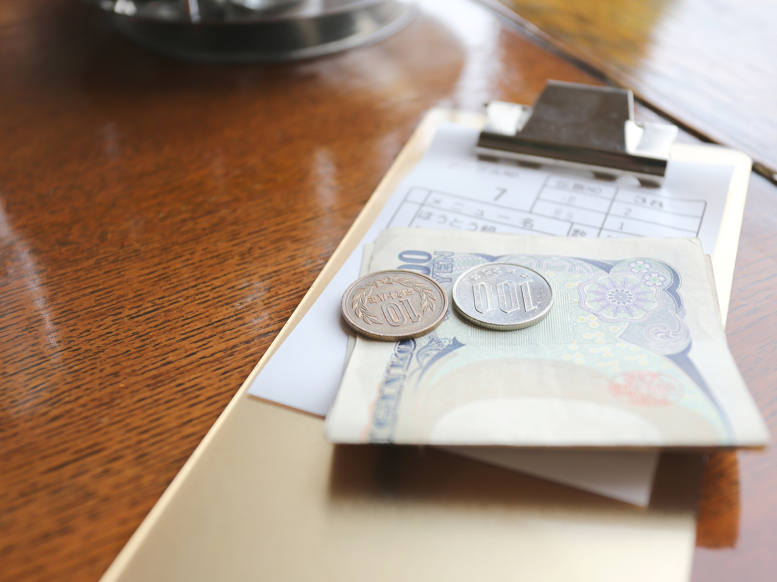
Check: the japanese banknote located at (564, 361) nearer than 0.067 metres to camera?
no
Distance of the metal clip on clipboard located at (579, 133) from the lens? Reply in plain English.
Estimated at 0.214 metres.
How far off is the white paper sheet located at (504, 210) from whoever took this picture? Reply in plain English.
0.198 metres.
